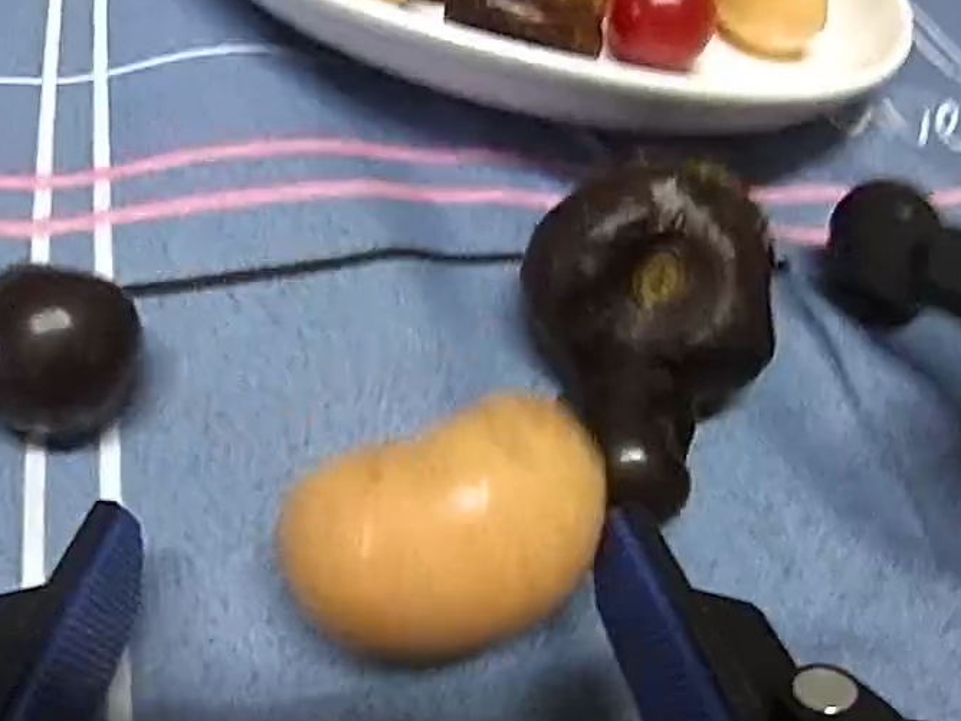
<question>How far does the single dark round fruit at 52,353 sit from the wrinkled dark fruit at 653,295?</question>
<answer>Around 10.2 centimeters.</answer>
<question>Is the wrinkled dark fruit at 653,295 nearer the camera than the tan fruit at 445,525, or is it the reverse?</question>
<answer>the tan fruit</answer>
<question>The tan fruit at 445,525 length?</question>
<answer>Estimated 4.7 centimeters.</answer>
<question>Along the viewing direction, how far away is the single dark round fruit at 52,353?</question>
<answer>That's 13.2 centimeters.</answer>
